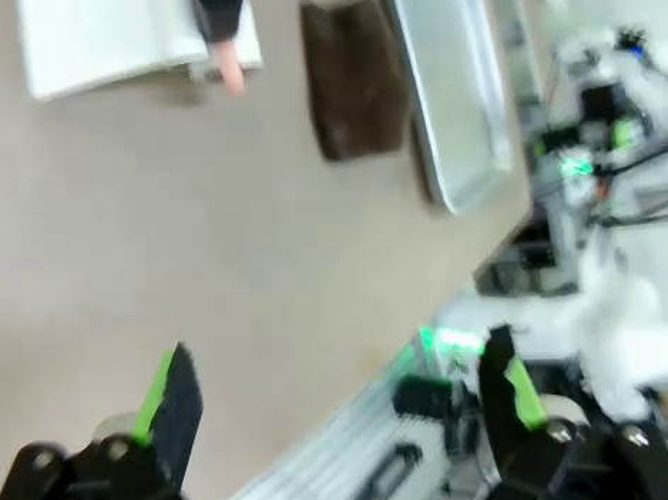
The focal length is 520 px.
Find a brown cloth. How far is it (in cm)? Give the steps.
Position in the image: (359, 99)
Edge pixels: (348, 1), (364, 154)
Span in the image = √((364 − 348)² + (154 − 1)²) = 154 px
True span ≈ 15.8 cm
Depth = focal length × true span ÷ span in the image = 520 × 15.8 ÷ 154 = 53.4 cm
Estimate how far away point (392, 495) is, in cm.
72.9
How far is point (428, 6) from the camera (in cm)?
69.1
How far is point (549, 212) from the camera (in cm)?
181.9
